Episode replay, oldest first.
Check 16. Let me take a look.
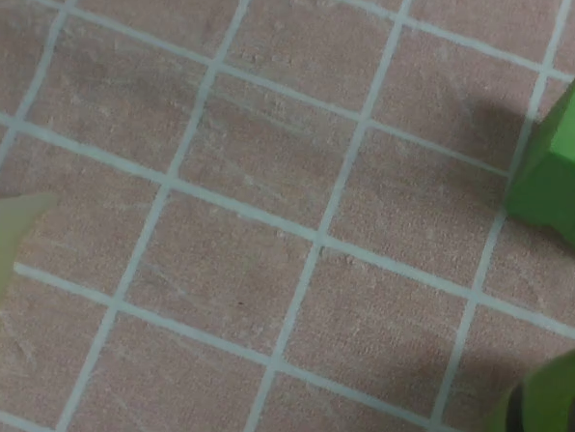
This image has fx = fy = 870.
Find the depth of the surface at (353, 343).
252 millimeters.
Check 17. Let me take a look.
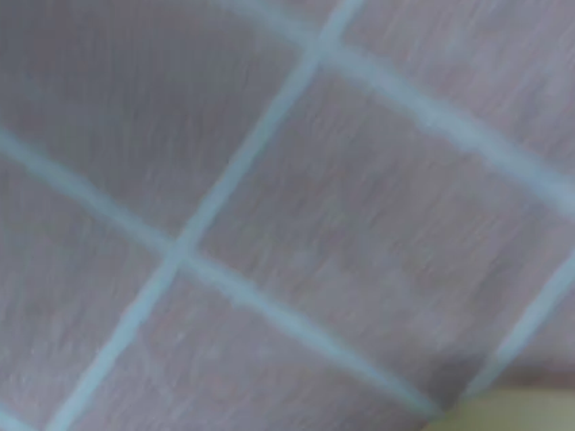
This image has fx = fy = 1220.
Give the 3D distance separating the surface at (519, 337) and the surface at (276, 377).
37 millimeters.
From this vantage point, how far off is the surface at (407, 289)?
183 millimeters.
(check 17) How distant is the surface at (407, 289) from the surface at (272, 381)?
25 millimeters.
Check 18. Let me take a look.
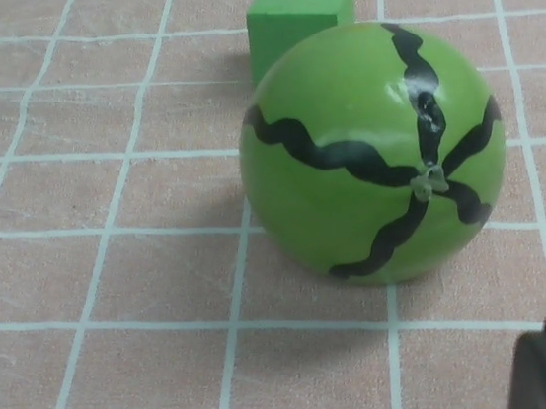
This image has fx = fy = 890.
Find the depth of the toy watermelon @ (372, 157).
236 millimeters.
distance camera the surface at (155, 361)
270 millimeters.
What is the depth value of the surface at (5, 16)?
416 millimeters.
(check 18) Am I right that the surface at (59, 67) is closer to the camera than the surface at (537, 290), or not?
No.
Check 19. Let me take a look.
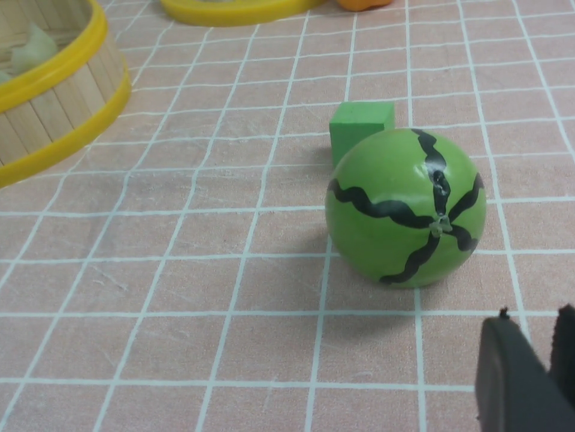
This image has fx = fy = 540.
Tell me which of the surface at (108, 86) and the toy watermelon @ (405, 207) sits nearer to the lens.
The toy watermelon @ (405, 207).
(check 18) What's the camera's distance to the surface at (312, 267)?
269 millimeters.
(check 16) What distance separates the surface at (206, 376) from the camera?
246 millimeters.
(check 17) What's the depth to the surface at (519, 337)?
182 millimeters.
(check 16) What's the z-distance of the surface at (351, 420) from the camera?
245 millimeters.
